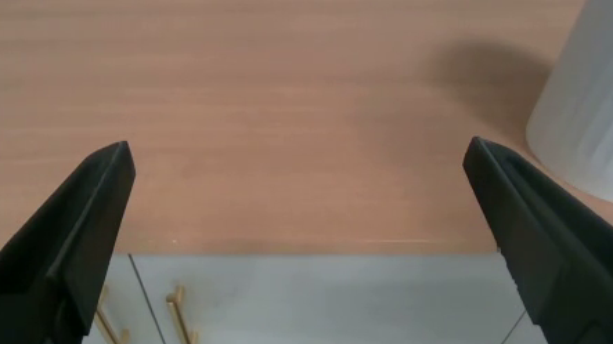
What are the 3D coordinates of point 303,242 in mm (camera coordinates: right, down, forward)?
(-3, 60, 381)

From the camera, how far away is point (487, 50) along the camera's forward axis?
640 millimetres

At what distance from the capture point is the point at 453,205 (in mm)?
421

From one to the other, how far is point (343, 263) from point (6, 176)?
0.344m

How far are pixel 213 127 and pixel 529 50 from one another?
450 millimetres

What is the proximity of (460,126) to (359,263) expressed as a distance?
0.207 meters

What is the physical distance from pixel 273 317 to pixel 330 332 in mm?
79

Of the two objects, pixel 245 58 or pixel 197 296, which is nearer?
pixel 197 296

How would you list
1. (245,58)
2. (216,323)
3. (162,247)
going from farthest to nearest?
(245,58) → (216,323) → (162,247)

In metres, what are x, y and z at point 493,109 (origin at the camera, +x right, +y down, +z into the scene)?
(0.213, -0.072, 0.535)

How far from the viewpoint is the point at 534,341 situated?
1.884 ft

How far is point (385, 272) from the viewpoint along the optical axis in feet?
1.393

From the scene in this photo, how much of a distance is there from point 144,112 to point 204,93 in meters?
0.076

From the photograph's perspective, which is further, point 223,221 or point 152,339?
point 152,339

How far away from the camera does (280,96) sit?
542mm

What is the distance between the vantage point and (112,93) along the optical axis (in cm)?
53.6

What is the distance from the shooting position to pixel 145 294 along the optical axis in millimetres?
431

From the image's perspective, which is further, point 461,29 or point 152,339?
point 461,29

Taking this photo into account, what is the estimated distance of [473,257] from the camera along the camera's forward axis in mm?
410

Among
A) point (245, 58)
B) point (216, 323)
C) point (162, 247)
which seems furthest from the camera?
point (245, 58)

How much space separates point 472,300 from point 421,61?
313 mm

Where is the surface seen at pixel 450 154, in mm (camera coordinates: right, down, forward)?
(146, -18, 474)

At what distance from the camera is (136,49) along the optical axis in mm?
619
